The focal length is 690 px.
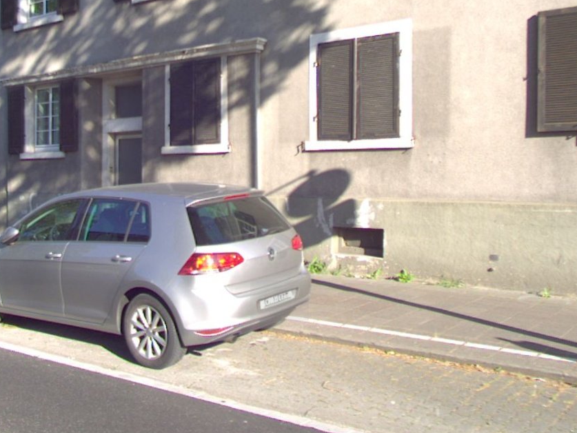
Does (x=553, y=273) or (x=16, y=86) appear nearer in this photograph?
(x=553, y=273)

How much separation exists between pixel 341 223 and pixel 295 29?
119 inches

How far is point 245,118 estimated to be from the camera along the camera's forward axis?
11093 mm

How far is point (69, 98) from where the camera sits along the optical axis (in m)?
13.3

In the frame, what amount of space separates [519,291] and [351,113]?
3.21 meters

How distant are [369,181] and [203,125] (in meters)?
3.04

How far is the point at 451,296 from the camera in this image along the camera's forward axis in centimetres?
873

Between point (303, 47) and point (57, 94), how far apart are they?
6.52 metres

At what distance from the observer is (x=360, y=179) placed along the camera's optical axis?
10.2 meters

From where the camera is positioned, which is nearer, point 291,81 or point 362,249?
point 362,249

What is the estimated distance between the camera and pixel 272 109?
10.9m

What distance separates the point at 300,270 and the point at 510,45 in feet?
15.2

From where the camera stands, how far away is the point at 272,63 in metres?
10.9

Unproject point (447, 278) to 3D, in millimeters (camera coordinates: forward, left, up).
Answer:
(9535, -2040, -770)

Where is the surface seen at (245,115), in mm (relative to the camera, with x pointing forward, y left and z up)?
(11097, 711, 1586)

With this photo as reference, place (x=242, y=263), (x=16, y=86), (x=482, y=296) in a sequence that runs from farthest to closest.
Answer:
1. (x=16, y=86)
2. (x=482, y=296)
3. (x=242, y=263)

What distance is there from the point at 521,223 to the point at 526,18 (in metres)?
2.47

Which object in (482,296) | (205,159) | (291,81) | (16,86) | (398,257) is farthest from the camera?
(16,86)

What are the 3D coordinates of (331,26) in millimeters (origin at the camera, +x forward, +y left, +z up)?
(10378, -616, 2769)

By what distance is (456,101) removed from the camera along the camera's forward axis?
372 inches

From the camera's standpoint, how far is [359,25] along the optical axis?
10105 millimetres

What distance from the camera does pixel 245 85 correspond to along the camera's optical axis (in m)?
11.1

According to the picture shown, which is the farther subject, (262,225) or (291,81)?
(291,81)
